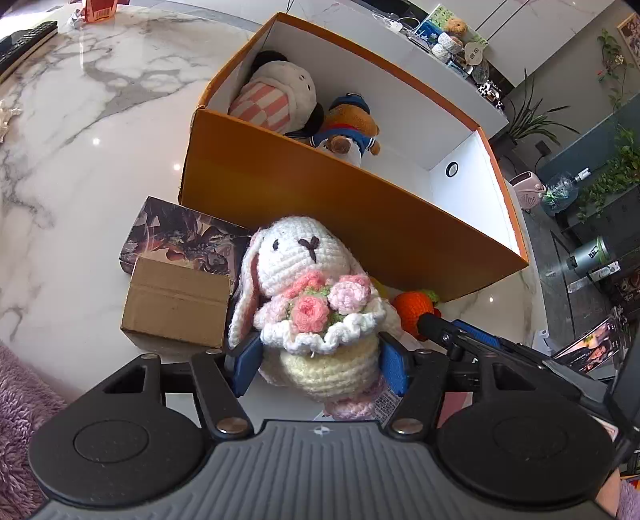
Input: I want to know how far the surface at (151, 370) is from the camera. (Unit: cm)
Output: Its depth is about 7.6 centimeters.
Input: I want to know how far the surface at (151, 295) is from the camera. (Unit: cm)
Output: Its depth is about 14.0 centimeters.
Input: I want to know how far the surface at (502, 265) is from the camera. (Unit: cm)
Output: Its depth is about 23.4 centimeters.
Input: I want to know how far the surface at (493, 232) is from the camera. (Unit: cm)
Output: Its depth is about 27.8 centimeters.
Input: I want to know how far the surface at (394, 172) is from the camera. (Unit: cm)
Output: Its depth is about 37.0 centimeters.
Input: I want to know how far the surface at (127, 130) is from the camera. (Unit: cm)
Output: Its depth is about 22.5 centimeters.
Input: For this image, determine the depth of the surface at (419, 387). (Unit: cm)
Output: About 7.7 centimeters.
